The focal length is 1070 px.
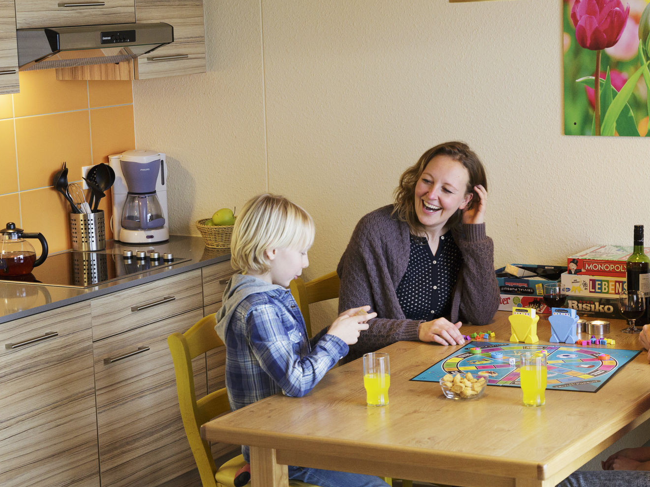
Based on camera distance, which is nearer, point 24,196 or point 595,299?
point 595,299

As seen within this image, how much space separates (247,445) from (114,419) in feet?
4.15

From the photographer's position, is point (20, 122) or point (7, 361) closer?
point (7, 361)

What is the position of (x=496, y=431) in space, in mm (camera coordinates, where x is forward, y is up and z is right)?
(2138, -380, 346)

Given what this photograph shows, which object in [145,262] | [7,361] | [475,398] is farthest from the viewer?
[145,262]

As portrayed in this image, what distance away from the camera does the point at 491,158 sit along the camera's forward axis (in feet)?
12.0

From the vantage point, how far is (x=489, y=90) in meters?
3.64

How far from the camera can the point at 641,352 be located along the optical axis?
276 cm

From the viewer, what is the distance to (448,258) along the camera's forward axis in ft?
10.7

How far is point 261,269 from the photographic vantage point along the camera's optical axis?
8.55 feet

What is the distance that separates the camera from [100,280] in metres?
3.51

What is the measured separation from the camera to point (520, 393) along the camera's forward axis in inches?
95.0

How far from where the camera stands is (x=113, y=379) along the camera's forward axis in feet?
11.3

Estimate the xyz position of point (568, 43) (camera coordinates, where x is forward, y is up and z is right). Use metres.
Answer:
(3.47, 0.65, 0.79)

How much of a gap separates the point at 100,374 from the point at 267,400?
1.11 meters

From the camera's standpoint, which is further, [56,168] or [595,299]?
[56,168]

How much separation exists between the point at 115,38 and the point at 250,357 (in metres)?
1.48

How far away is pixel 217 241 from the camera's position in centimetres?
399

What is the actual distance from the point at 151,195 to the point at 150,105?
410 millimetres

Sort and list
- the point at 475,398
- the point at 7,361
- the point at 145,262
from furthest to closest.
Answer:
1. the point at 145,262
2. the point at 7,361
3. the point at 475,398

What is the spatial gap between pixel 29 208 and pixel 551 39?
1.93m

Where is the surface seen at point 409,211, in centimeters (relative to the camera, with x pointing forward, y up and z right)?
(323, 10, 25)

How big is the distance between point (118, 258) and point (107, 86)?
2.48 feet
